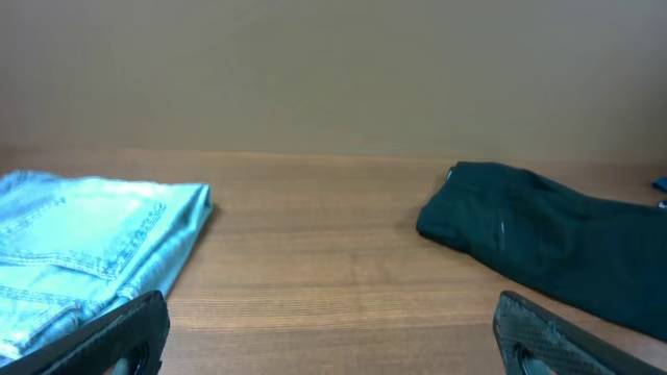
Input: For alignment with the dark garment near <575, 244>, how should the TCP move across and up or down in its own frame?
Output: Right by 268 mm and down by 147 mm.
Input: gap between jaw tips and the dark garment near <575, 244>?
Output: 386 mm.
